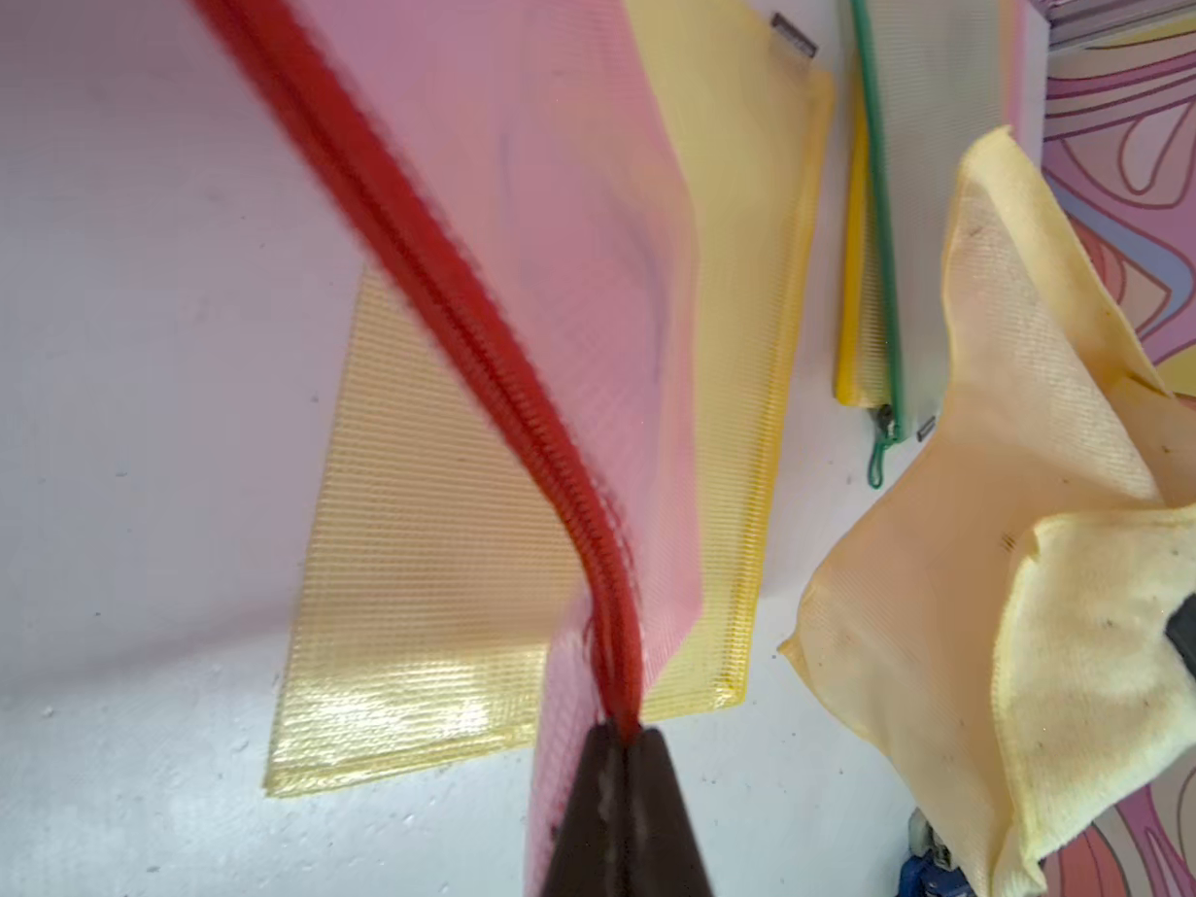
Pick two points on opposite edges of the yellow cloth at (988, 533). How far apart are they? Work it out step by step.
Real size ≈ 17.9 cm
Edges: (810, 687), (1162, 385)
Size in the image = √((1162 − 810)² + (687 − 385)²) = 464 px
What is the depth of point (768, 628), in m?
0.379
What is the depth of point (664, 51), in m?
0.296
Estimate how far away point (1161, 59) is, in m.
0.608
